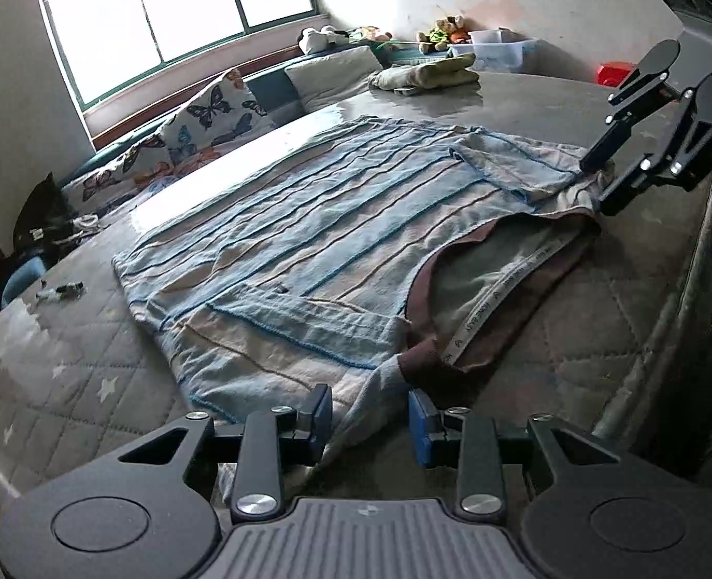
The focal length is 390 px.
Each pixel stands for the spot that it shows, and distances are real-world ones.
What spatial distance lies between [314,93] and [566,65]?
1443 millimetres

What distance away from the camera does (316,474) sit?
158 mm

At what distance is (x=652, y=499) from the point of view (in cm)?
4.7

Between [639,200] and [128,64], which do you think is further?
[128,64]

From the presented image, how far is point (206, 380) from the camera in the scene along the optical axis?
208mm

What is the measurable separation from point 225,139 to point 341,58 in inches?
35.23

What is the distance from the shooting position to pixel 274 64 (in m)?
2.318

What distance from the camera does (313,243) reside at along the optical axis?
313 millimetres

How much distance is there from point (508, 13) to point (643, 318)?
2.213 meters

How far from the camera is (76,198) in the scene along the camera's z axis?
153.1 centimetres

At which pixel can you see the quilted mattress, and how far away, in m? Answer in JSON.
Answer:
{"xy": [72, 366], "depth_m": 0.281}

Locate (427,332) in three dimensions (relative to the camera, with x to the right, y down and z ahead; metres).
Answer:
(0.037, 0.022, 0.195)

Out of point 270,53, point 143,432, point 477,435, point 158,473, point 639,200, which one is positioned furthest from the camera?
point 270,53

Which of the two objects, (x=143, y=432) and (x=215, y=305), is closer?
(x=143, y=432)

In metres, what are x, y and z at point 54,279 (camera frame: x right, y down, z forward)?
(-0.488, -0.019, 0.478)

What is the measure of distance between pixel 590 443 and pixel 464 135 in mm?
407

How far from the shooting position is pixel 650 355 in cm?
15.0

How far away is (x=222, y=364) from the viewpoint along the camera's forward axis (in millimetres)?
215
